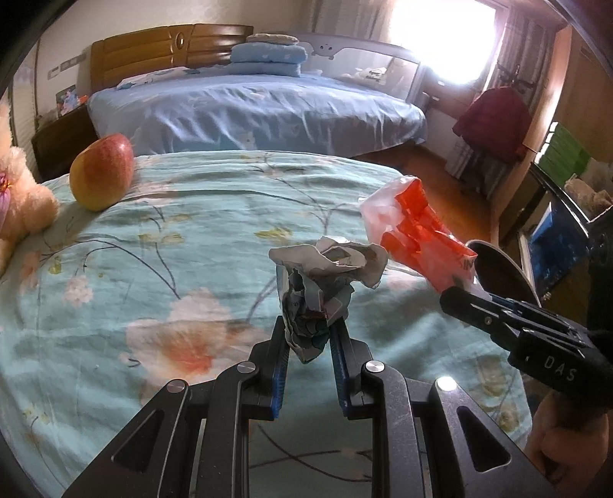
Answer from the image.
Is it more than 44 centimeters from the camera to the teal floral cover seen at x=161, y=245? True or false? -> false
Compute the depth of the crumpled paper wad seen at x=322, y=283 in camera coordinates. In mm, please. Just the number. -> 108
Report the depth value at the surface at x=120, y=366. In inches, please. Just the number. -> 4.2
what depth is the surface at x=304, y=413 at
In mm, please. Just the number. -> 118
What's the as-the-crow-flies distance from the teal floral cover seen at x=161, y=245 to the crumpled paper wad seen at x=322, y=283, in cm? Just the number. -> 15.7
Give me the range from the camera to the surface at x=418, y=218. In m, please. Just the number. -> 0.141
